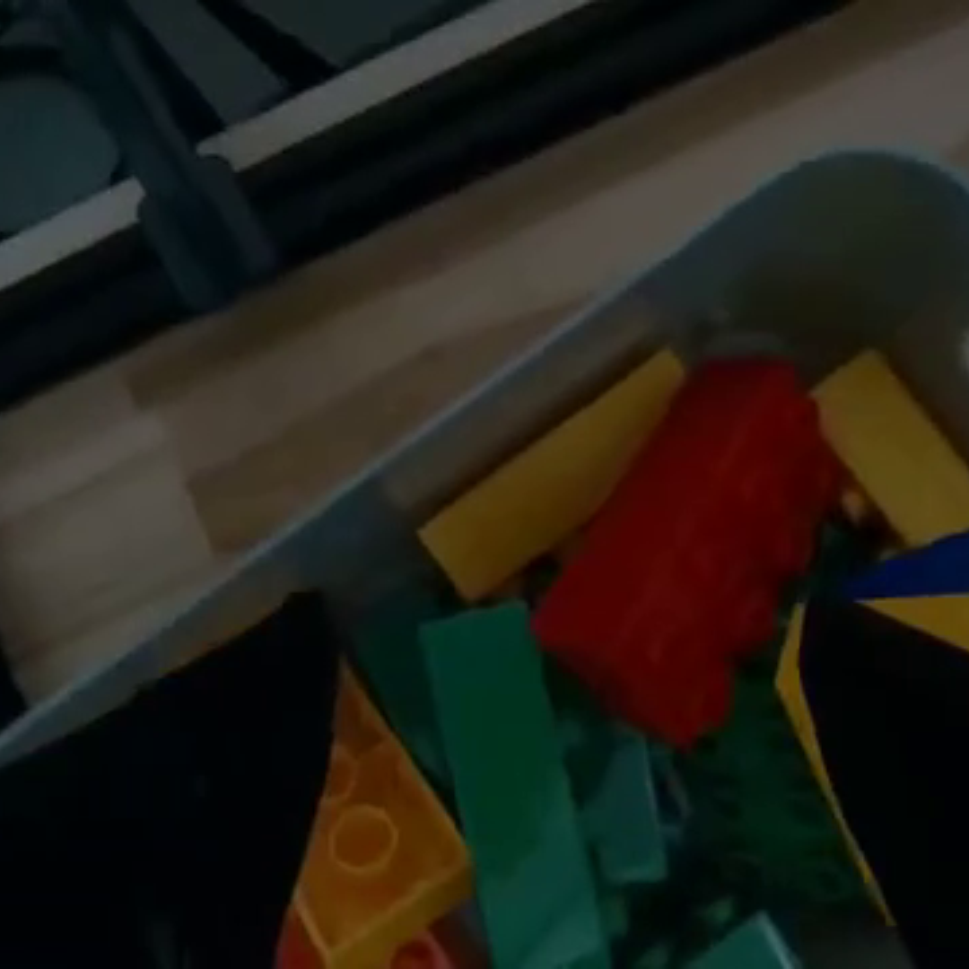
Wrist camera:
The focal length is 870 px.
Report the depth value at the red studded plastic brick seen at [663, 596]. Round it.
14 cm
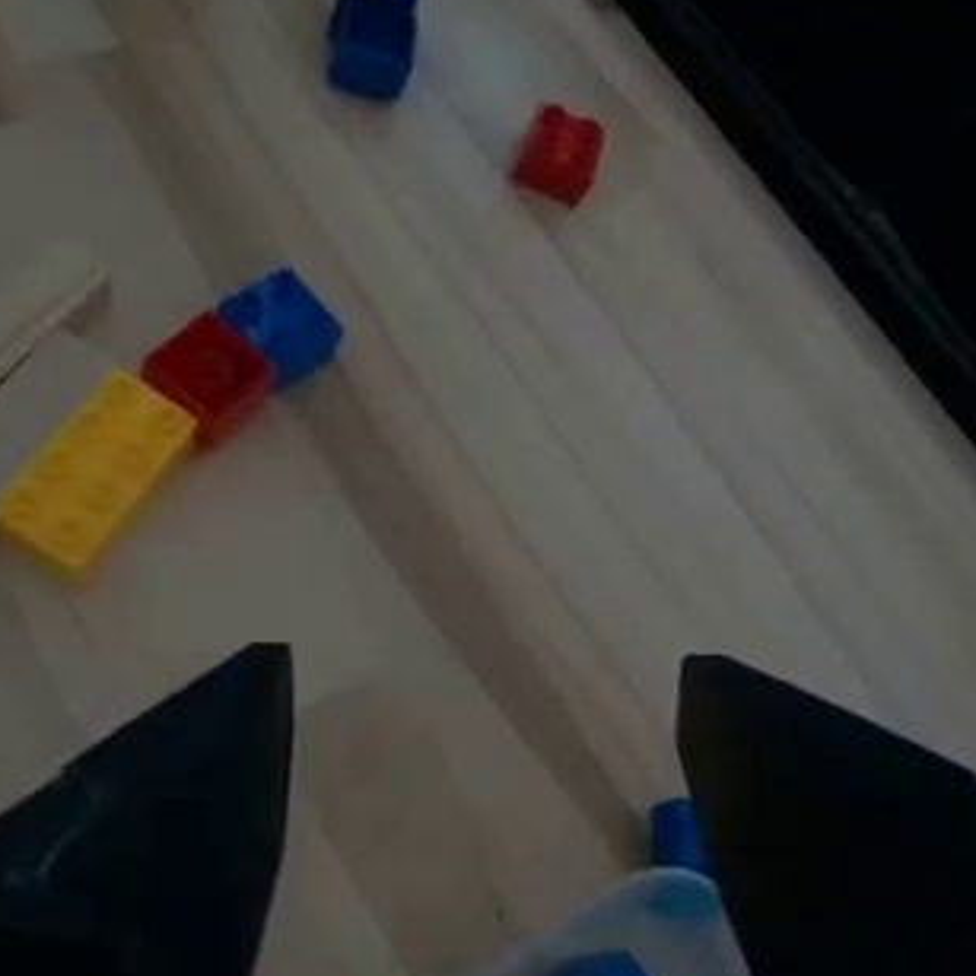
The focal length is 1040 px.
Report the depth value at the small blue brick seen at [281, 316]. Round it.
36 cm
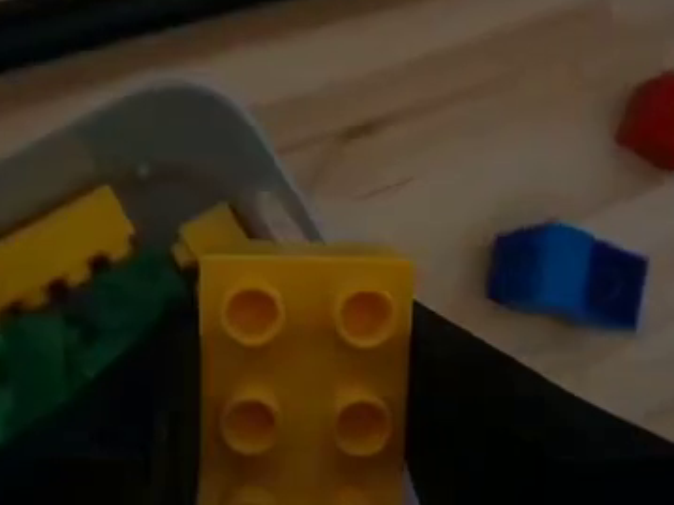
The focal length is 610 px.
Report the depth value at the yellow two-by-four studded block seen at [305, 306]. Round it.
9 cm
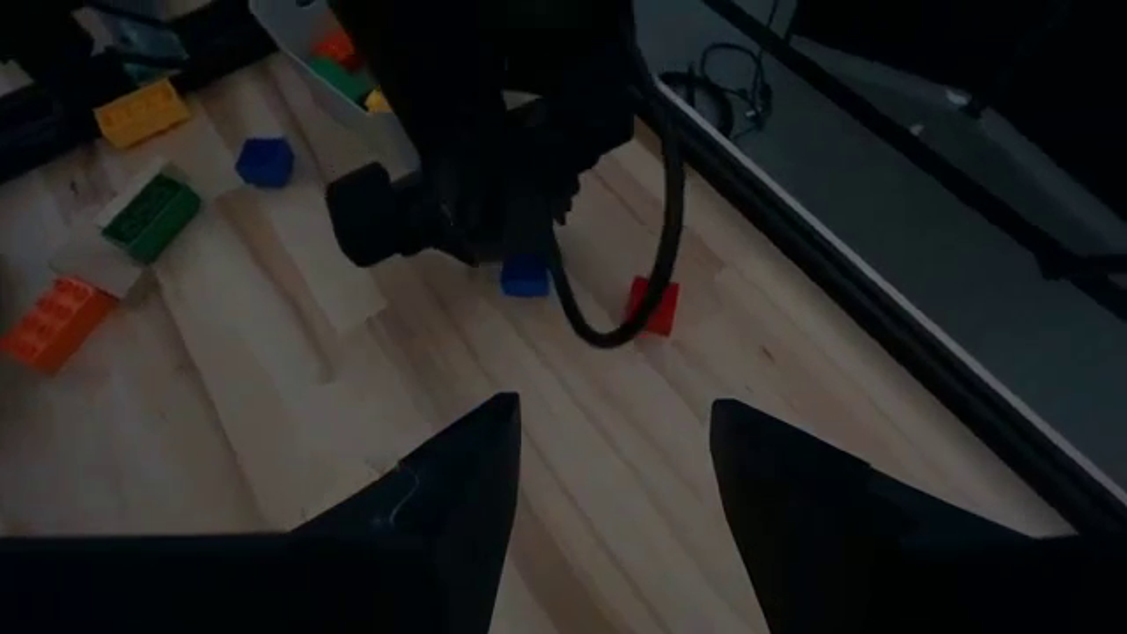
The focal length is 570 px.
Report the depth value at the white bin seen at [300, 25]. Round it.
48 cm
